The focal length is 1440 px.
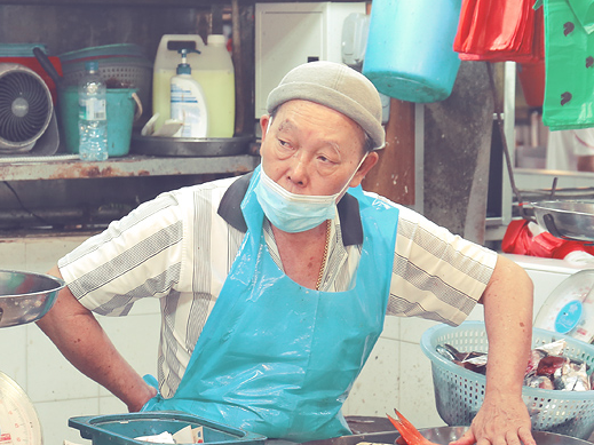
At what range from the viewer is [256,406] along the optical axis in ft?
9.58

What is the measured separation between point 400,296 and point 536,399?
42 centimetres

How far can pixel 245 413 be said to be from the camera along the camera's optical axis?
290 cm

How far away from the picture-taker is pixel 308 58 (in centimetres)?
464

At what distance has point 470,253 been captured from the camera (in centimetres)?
316

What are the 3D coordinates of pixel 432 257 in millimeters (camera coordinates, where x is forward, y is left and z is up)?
(3158, -296, -78)

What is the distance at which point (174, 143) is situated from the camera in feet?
15.2

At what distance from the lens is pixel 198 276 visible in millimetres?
3029

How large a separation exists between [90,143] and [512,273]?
1839mm

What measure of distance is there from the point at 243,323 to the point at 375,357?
170cm

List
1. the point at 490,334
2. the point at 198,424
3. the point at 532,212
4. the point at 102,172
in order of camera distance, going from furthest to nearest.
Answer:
1. the point at 102,172
2. the point at 532,212
3. the point at 490,334
4. the point at 198,424

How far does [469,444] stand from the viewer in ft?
8.94

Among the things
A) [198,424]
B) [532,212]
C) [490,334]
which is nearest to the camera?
[198,424]

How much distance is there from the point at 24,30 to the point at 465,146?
1.52m

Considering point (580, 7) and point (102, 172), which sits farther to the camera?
point (102, 172)

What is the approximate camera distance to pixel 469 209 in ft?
15.1

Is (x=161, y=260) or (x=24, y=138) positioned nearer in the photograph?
(x=161, y=260)

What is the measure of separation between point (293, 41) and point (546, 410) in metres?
2.08

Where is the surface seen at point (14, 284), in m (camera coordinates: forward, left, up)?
(2.44, 0.48, -0.11)

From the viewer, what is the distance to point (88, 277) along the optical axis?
3002 mm

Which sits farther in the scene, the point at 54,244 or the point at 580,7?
the point at 54,244

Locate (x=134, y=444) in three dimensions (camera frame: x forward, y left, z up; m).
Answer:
(2.40, 0.27, -0.37)

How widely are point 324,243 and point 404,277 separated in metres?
0.22
